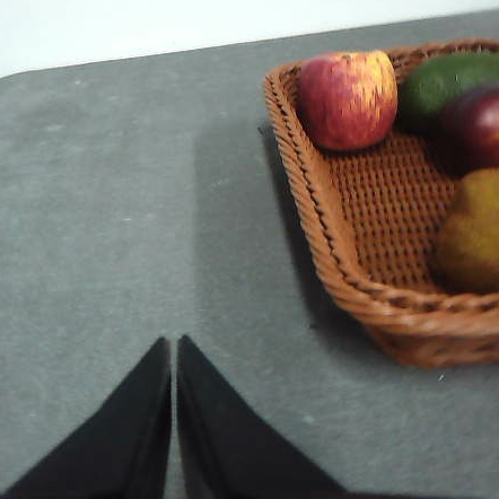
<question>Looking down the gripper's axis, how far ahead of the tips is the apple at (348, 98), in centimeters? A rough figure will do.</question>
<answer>26</answer>
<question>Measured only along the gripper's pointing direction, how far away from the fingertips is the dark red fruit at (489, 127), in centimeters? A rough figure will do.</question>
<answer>21</answer>
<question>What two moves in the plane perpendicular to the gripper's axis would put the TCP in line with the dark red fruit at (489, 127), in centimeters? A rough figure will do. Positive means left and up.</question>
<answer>-19, 2</answer>
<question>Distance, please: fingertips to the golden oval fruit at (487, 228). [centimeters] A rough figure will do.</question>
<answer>18</answer>
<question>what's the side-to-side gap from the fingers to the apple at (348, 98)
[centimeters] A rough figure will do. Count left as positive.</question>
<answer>-12</answer>
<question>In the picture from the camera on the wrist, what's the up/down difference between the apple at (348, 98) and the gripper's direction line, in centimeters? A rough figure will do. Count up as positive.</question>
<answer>3</answer>
